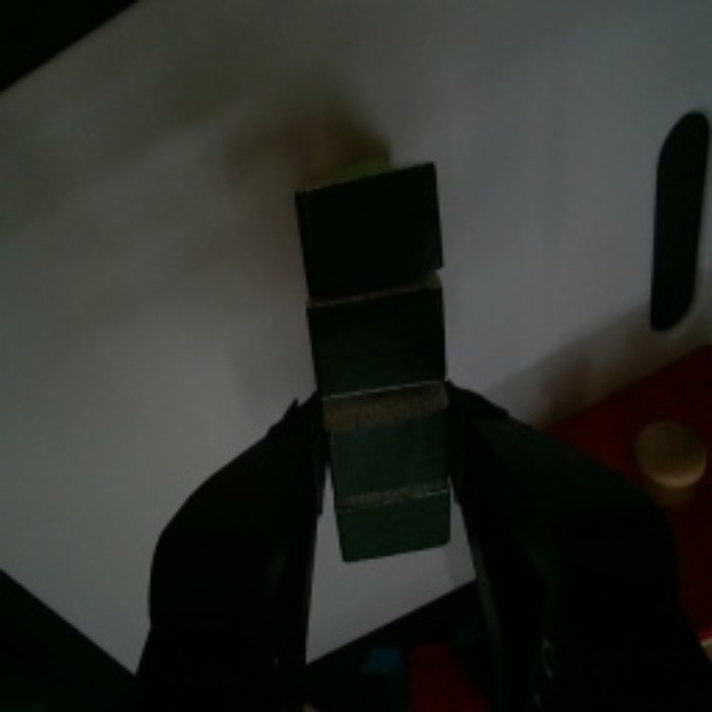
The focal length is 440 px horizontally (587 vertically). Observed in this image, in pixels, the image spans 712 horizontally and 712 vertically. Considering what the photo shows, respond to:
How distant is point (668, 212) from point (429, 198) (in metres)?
0.136

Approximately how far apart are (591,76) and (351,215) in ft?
0.335

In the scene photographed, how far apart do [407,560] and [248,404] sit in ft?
0.468

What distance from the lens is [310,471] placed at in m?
0.108

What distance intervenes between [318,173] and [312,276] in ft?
0.141

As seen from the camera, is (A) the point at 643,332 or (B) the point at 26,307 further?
(A) the point at 643,332

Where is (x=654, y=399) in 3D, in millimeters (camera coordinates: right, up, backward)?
(155, -17, -225)

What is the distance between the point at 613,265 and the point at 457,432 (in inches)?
4.82

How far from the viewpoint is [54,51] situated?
0.395 ft

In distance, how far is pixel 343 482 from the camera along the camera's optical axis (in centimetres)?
13.2

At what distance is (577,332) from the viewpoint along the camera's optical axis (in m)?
0.209

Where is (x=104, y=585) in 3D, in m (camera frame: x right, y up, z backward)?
(-0.138, -0.092, -0.233)

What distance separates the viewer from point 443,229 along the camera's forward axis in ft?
0.556

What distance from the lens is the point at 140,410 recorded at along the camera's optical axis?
183 mm

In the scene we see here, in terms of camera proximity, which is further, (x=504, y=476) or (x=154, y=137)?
(x=154, y=137)

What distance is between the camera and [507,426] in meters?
0.108

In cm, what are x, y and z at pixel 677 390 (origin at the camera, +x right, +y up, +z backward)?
(16.5, -1.3, -22.3)

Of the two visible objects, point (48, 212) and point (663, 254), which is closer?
point (48, 212)

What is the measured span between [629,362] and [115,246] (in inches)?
9.51

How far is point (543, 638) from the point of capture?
0.079m

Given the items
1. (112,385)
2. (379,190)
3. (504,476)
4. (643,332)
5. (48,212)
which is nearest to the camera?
(504,476)

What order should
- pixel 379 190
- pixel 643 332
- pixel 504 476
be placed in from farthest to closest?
1. pixel 643 332
2. pixel 379 190
3. pixel 504 476

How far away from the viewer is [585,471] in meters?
0.086
